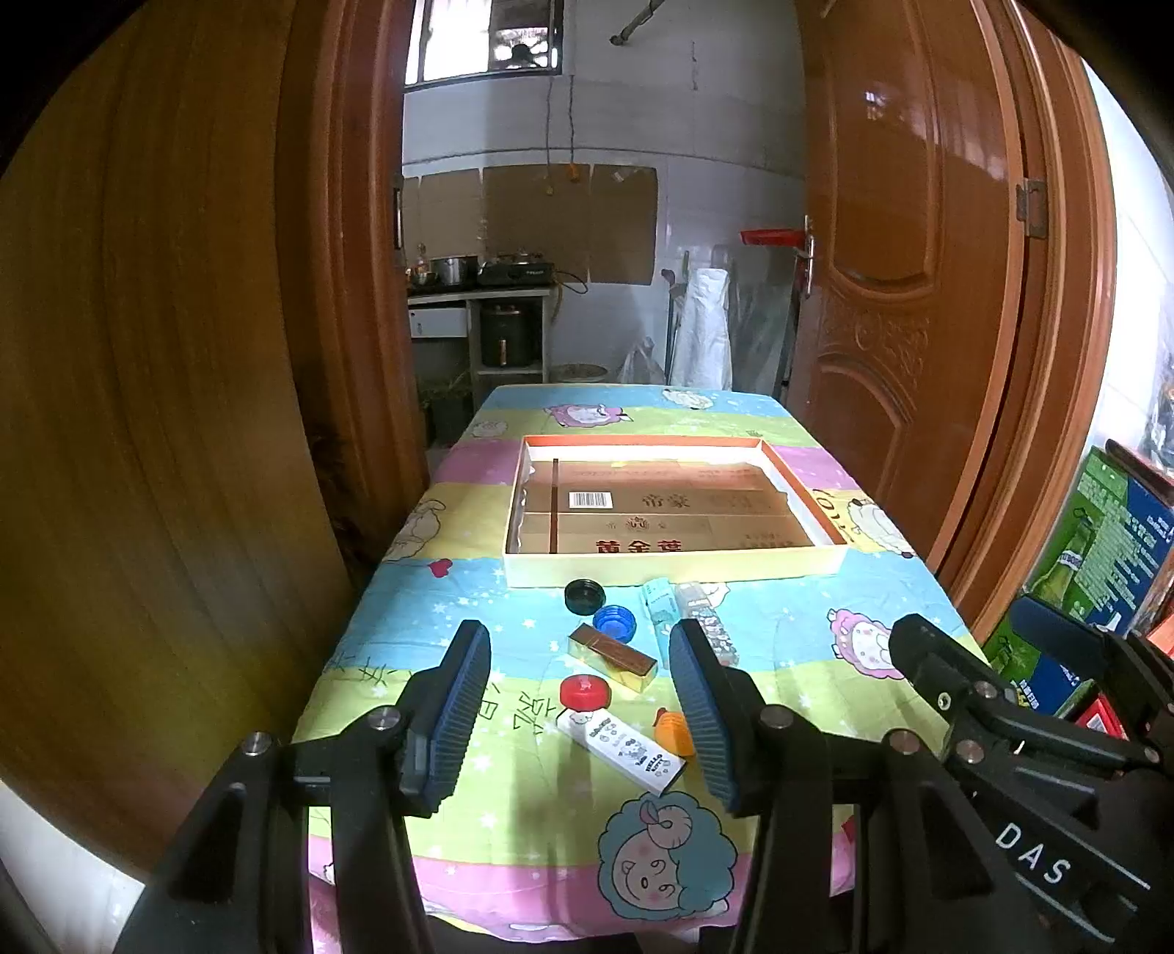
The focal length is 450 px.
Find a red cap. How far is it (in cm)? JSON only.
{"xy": [585, 693], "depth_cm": 25.1}
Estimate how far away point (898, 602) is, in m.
0.331
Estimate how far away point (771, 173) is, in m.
1.762
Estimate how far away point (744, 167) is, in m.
1.760
